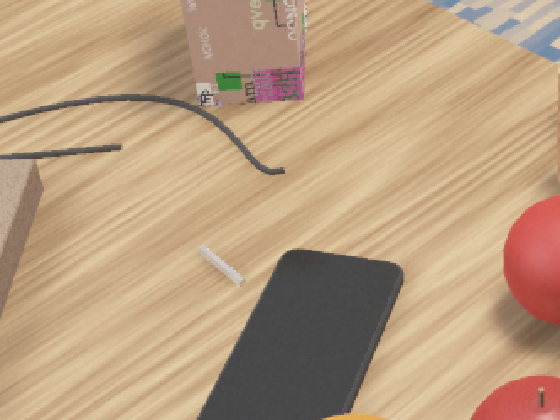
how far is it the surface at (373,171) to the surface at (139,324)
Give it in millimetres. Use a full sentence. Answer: The estimated distance from the surface at (139,324) to the surface at (373,171) is 172 millimeters.
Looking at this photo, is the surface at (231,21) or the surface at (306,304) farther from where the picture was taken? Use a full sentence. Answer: Given the surface at (231,21) and the surface at (306,304), the farther one from the lens is the surface at (231,21).
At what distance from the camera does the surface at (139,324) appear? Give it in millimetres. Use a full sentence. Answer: The z-distance from the camera to the surface at (139,324) is 775 millimeters.
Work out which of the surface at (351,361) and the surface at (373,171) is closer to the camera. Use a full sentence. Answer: Between the surface at (351,361) and the surface at (373,171), the one more in the foreground is the surface at (351,361).
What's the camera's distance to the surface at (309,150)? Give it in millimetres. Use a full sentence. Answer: Seen from the camera, the surface at (309,150) lies at a depth of 874 millimeters.
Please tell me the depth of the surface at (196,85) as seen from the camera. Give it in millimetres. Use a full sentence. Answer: The z-distance from the camera to the surface at (196,85) is 910 millimeters.
